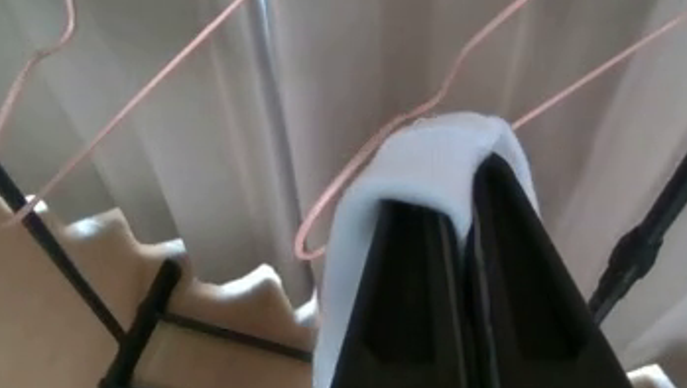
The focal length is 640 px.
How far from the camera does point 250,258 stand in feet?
4.469

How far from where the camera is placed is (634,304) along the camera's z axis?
101.9 centimetres

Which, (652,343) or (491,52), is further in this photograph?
(652,343)

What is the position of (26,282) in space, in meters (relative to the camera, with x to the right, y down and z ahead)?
(-0.685, 0.193, 1.463)

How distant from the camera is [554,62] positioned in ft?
2.186

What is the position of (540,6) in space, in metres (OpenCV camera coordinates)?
(0.196, -0.185, 0.619)

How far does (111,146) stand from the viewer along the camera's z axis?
1.109 m

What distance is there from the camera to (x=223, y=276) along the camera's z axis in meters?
1.391

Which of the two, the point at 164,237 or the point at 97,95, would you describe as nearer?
the point at 97,95

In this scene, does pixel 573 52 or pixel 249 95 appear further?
pixel 249 95

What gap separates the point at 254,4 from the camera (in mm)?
690

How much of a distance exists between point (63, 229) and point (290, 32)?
3.338 ft

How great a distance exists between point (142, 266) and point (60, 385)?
0.286 meters

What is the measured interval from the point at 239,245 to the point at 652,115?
2.809 ft

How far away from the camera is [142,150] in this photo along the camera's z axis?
1.089 m

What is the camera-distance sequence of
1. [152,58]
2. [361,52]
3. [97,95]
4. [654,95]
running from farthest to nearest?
[97,95], [152,58], [361,52], [654,95]

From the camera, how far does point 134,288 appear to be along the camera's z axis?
1438mm

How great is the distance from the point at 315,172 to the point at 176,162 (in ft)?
0.853

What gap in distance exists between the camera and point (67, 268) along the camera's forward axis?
1049mm

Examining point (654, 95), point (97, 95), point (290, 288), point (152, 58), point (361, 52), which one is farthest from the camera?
point (290, 288)

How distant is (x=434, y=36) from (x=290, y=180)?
0.380 m

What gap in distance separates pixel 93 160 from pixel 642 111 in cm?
92.8

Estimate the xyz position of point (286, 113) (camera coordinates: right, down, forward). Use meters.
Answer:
(-0.068, -0.100, 0.805)
